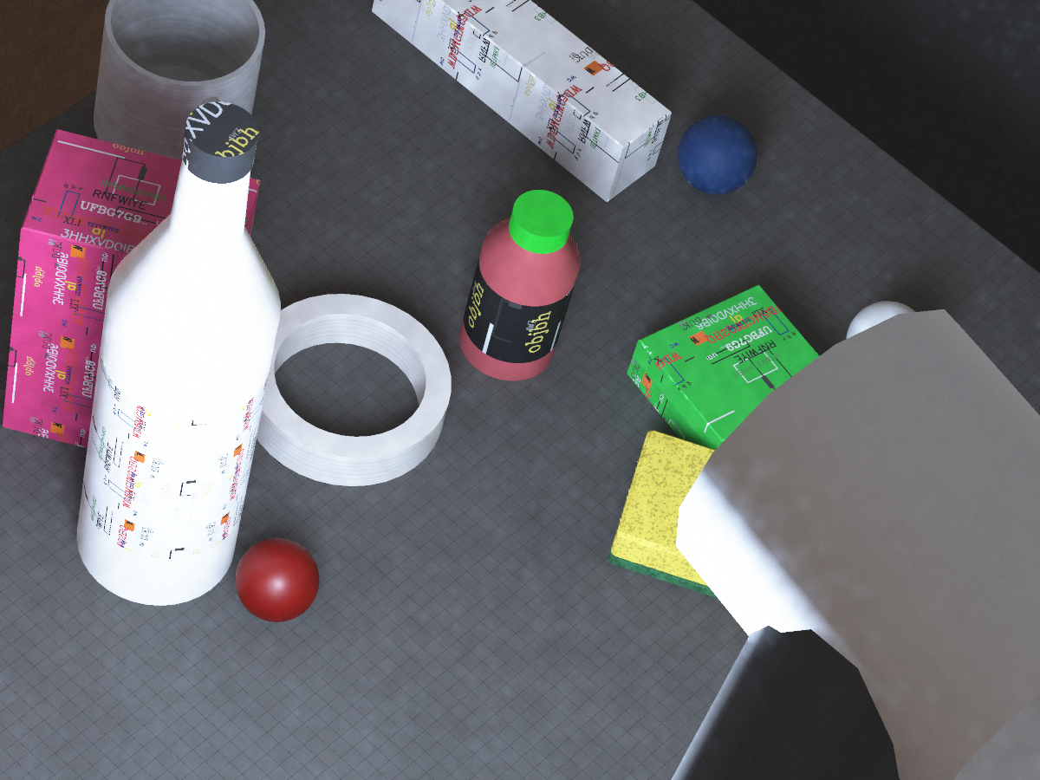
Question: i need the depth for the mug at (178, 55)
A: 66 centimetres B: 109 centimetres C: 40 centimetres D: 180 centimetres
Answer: D

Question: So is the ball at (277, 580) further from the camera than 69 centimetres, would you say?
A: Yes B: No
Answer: A

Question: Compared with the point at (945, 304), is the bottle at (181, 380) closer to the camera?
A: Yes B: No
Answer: A

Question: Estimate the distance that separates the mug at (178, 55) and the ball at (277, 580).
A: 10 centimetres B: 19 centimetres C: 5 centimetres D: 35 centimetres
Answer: D

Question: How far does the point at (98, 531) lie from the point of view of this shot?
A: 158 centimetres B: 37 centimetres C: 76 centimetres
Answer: A

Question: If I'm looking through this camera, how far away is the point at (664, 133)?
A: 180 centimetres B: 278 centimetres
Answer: A

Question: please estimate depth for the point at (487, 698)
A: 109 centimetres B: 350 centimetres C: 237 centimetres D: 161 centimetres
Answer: D

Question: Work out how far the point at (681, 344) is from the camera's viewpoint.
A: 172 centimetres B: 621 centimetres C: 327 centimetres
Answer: A

